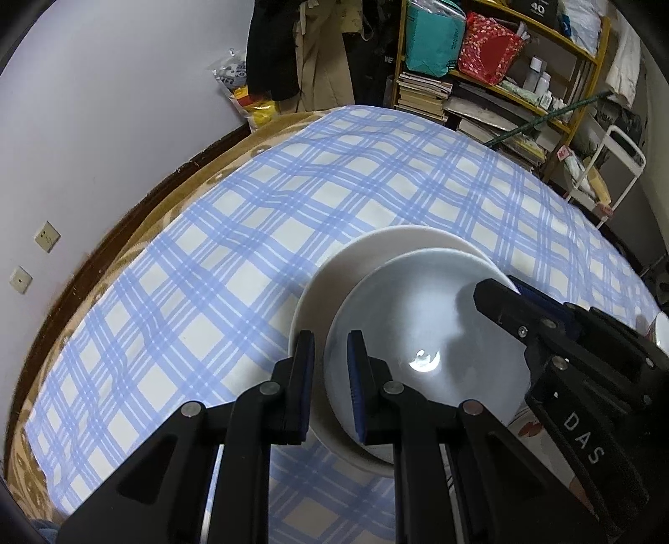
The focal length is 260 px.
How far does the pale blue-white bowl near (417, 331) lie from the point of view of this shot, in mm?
144 mm.
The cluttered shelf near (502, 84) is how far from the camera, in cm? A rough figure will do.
56 cm.
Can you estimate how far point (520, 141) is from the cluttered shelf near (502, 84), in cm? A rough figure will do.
23 cm.
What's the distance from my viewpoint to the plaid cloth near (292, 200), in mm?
245 mm.
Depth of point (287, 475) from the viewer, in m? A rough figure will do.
0.13 m.
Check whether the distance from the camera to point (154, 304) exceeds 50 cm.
No.
